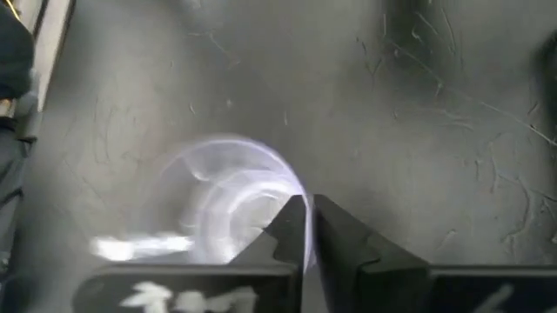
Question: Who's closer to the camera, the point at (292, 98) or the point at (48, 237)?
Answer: Measured from the camera, the closer of the point at (292, 98) and the point at (48, 237) is the point at (292, 98).

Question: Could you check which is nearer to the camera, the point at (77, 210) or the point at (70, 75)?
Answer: In the comparison between the point at (77, 210) and the point at (70, 75), the closer to the camera is the point at (77, 210).

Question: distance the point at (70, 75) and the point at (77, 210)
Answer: Going straight from the point at (70, 75) to the point at (77, 210) covers 139 mm.

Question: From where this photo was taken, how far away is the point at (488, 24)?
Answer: The camera sees the point at (488, 24) at a depth of 176 mm.

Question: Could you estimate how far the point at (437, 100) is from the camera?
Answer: Along the camera's viewing axis, the point at (437, 100) is 176 mm out.

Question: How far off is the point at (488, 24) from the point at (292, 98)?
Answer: The point at (292, 98) and the point at (488, 24) sit about 132 mm from each other.

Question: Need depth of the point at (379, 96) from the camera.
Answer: The point at (379, 96) has a depth from the camera of 187 mm.

